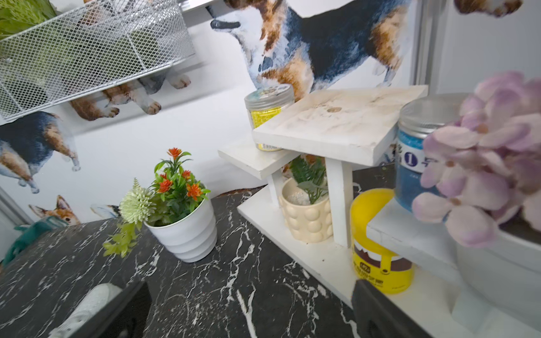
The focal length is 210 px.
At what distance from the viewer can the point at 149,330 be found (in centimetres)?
33.4

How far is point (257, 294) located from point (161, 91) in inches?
18.28

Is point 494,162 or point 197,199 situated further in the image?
point 197,199

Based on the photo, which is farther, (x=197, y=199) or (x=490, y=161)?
(x=197, y=199)

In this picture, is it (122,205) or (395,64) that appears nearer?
(122,205)

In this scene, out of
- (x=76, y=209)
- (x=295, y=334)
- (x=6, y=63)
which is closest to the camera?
(x=295, y=334)

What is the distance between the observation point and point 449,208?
11.0 centimetres

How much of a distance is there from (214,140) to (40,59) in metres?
0.351

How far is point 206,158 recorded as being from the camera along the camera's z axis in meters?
0.583

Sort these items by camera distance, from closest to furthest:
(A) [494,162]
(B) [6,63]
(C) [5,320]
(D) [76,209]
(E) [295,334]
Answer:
(A) [494,162] → (E) [295,334] → (B) [6,63] → (C) [5,320] → (D) [76,209]

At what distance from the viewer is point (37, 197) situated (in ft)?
2.039

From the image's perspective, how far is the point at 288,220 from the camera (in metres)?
0.385

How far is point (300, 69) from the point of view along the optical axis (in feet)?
1.584

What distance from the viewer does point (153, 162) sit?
22.91 inches

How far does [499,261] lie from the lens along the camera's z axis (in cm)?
12.6

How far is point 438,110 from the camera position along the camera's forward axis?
176 millimetres

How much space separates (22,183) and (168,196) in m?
0.625

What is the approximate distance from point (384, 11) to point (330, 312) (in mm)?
509

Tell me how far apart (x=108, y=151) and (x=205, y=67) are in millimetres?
363

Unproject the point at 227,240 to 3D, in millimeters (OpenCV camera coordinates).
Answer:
(-96, 145, 460)

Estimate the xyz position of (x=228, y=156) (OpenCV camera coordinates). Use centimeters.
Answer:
(-8.5, -2.3, 41.2)

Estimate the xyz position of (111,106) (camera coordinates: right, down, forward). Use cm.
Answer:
(-40.6, -14.8, 50.6)

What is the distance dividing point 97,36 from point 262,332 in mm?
509
